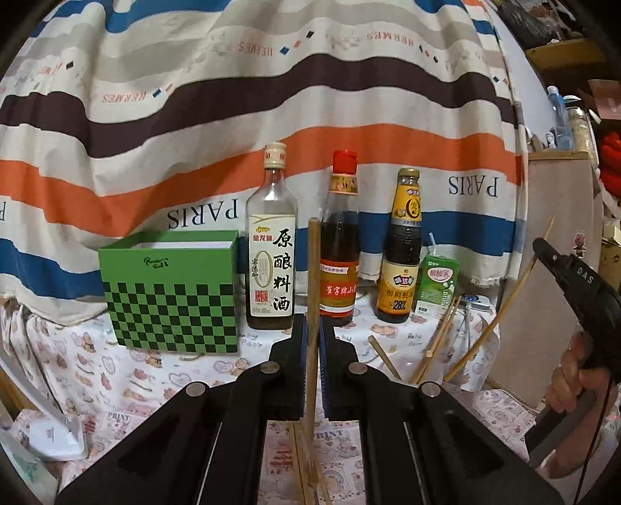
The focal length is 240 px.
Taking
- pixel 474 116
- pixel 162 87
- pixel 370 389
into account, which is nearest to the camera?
pixel 370 389

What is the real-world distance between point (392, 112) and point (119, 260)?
0.417m

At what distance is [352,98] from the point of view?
12.44 inches

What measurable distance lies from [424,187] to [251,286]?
1.050 feet

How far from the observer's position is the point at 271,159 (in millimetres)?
283

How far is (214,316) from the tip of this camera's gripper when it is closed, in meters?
0.163

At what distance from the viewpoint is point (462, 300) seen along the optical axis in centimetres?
41.5

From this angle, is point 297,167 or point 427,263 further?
point 427,263

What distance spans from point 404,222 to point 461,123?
242 millimetres

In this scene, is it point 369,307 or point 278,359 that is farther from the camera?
point 369,307

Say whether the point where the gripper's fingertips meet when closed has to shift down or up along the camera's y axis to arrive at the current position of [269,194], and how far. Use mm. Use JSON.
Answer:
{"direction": "up", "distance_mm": 116}

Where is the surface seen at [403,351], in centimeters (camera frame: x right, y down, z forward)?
(15.8, 15.4, 35.5)

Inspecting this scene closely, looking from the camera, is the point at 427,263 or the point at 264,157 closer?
the point at 264,157

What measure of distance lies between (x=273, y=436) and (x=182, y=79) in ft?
1.666

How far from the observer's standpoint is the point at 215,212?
1.181ft

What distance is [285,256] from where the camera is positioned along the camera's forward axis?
0.306 meters

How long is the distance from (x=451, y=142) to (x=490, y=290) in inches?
13.10

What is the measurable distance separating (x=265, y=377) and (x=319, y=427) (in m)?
0.319

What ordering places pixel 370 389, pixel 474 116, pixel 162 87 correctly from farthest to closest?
pixel 474 116
pixel 162 87
pixel 370 389

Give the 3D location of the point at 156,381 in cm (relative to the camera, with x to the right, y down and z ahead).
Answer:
(-22.9, 18.4, 27.1)

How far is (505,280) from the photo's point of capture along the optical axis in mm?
386

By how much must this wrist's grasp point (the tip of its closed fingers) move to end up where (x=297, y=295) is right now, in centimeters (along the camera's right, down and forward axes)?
(-2.0, 2.6, 26.2)

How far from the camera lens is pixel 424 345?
0.361 metres

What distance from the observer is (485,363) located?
1.333 ft

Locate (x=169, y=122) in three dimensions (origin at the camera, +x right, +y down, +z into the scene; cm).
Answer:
(-17.7, -17.3, 22.6)

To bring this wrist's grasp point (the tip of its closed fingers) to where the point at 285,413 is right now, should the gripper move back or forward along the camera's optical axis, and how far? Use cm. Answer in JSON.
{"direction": "back", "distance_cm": 6.6}

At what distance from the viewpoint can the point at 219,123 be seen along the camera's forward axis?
27.3 cm
